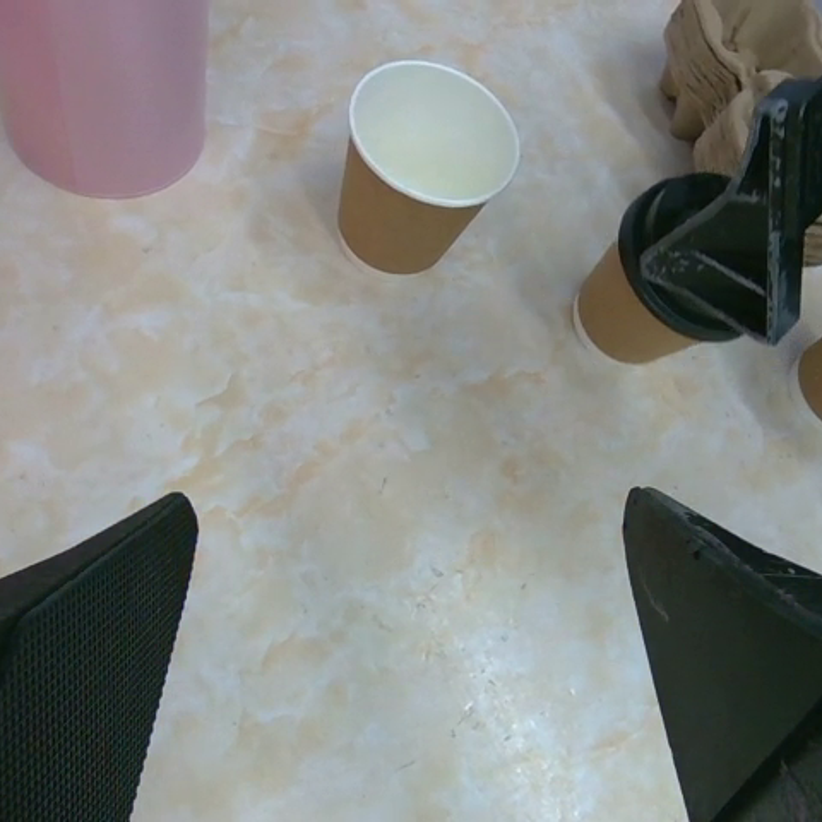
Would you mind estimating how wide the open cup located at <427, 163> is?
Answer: Approx. 0.083 m.
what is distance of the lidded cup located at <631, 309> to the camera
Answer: Approx. 0.392 m.
